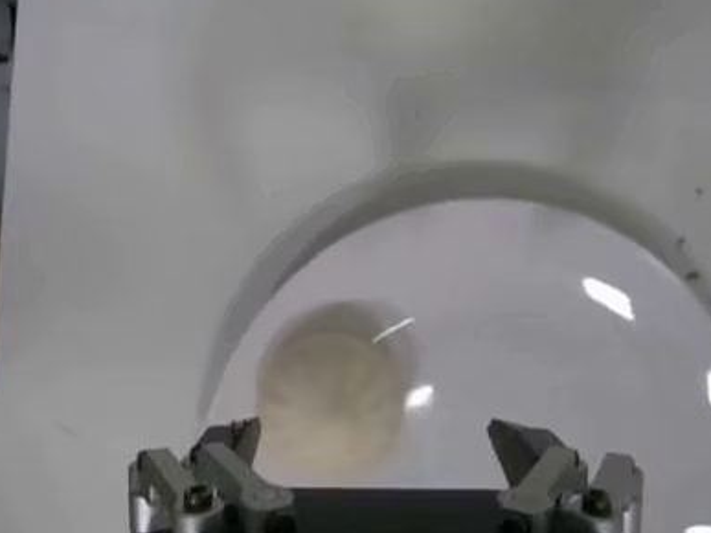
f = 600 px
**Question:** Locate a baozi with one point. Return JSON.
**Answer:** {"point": [331, 381]}

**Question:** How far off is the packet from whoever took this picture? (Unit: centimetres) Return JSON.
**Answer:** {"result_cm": null}

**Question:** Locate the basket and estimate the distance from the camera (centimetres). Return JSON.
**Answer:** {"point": null, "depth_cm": null}

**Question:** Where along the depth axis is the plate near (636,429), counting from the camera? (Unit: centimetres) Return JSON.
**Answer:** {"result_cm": 34.9}

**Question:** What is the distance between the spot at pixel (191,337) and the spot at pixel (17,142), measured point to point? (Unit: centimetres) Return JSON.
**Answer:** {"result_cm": 14.7}

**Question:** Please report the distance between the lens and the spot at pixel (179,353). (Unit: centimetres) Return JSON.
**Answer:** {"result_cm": 34.2}

